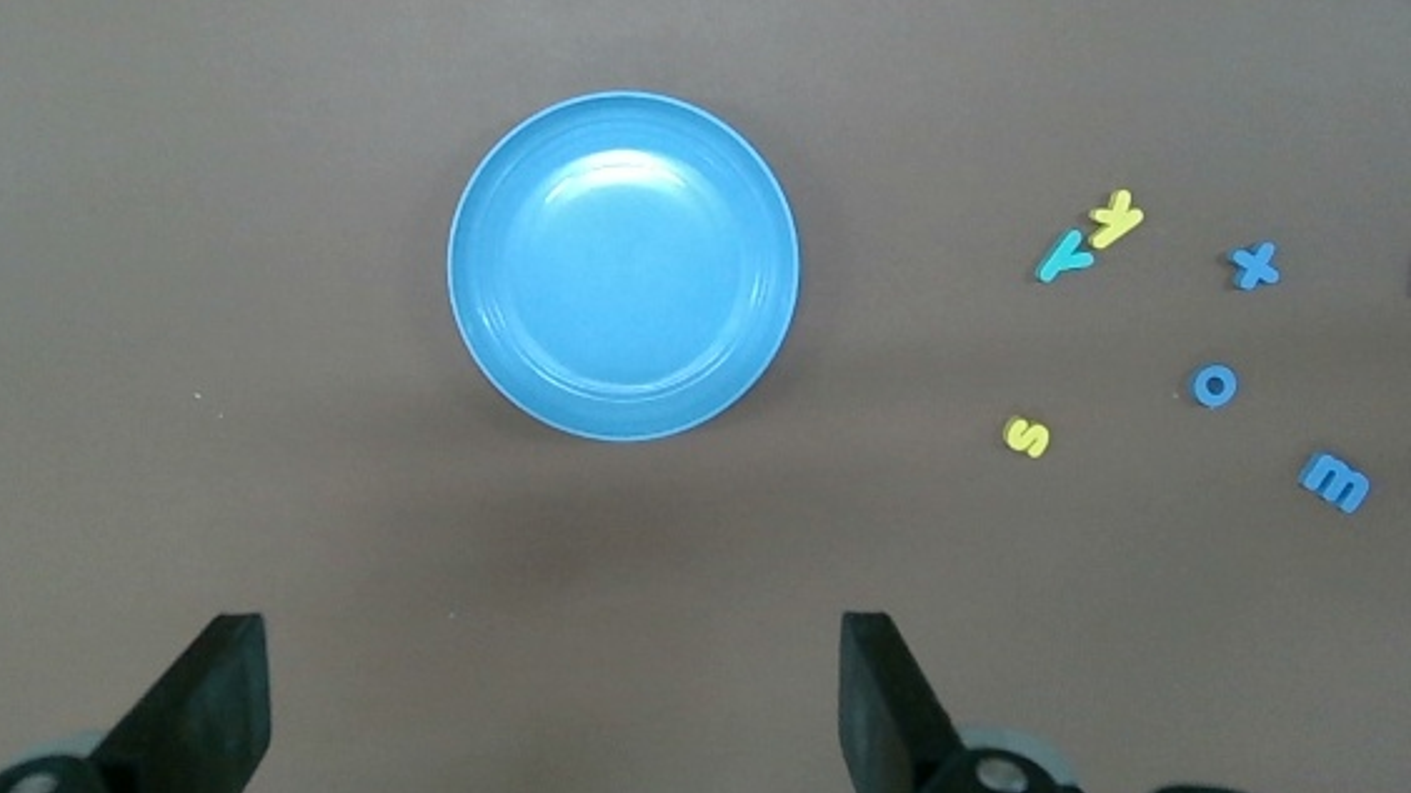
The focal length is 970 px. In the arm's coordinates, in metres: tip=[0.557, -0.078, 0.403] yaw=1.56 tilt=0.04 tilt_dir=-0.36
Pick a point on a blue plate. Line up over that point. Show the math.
Blue plate: pixel (624, 246)
Going straight down, the gripper lands at: (610, 288)
Gap right in the image ≈ 0.009 m
Gap up in the image ≈ 0.025 m
Image right, in the arm's axes = (cos(yaw), sin(yaw)) = (cos(1.56), sin(1.56)) = (0.011, 1.000)
Image up, in the arm's axes = (-sin(yaw), cos(yaw)) = (-1.000, 0.011)
Move = gap right × image right + gap up × image up = 0.009 × (0.011, 1.000) + 0.025 × (-1.000, 0.011) = (-0.025, 0.009) m
Target = tip + move = (0.557, -0.078) + (-0.025, 0.009) = (0.532, -0.069) m
Length of the move = √((-0.025)² + 0.009²) = 0.027 m
Lined up to begin with (within 0.02 m)? 0.027 ≥ 0.02, so no
